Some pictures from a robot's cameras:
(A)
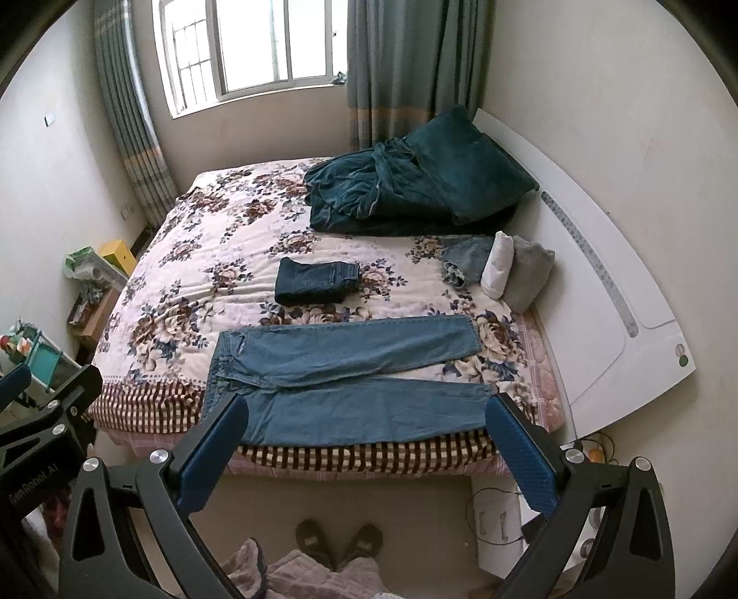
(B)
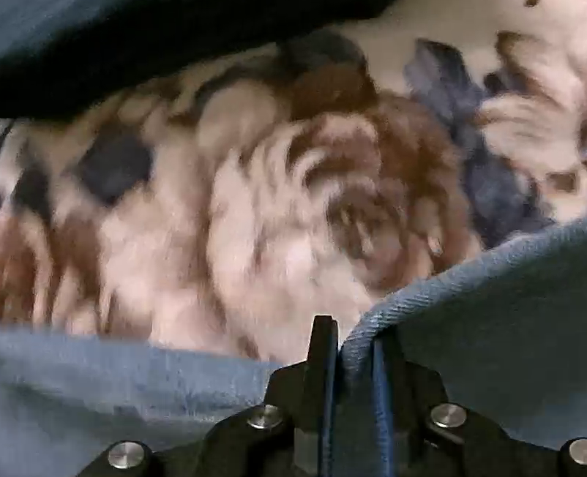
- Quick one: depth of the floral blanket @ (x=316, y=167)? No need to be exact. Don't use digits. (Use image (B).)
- Two hundred twenty-five millimetres.
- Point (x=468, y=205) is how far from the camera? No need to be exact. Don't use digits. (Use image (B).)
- Two hundred fifteen millimetres.
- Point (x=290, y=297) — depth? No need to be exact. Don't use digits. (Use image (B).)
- Two hundred twenty-two millimetres.
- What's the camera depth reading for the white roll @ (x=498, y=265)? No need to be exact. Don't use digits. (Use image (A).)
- Nine hundred twenty-seven millimetres.
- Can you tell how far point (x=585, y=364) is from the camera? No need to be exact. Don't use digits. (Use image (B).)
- One hundred thirty millimetres.
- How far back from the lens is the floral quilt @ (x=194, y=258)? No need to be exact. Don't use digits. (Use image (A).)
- One thousand ninety-seven millimetres.
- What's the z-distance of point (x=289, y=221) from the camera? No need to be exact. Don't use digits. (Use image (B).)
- Two hundred twenty-four millimetres.
